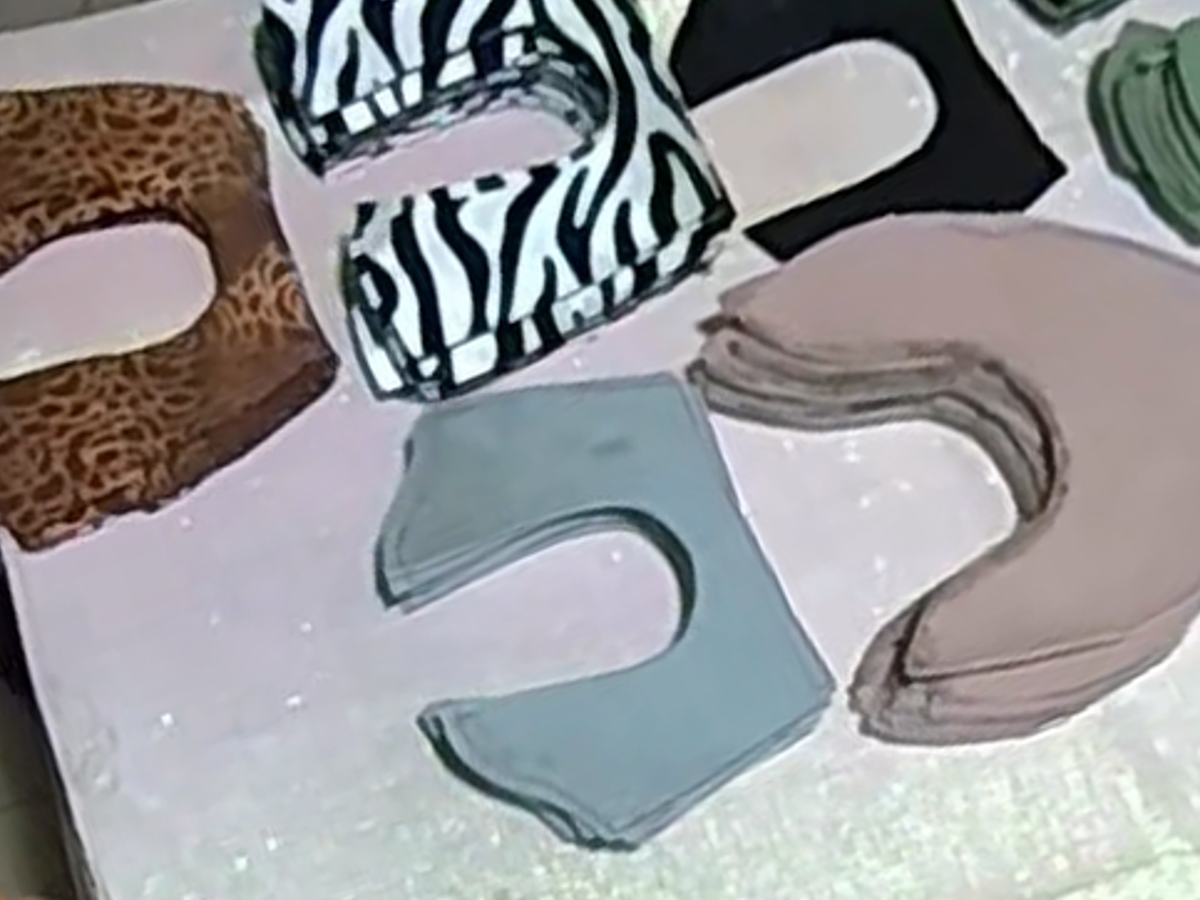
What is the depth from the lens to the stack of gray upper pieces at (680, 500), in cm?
58.9
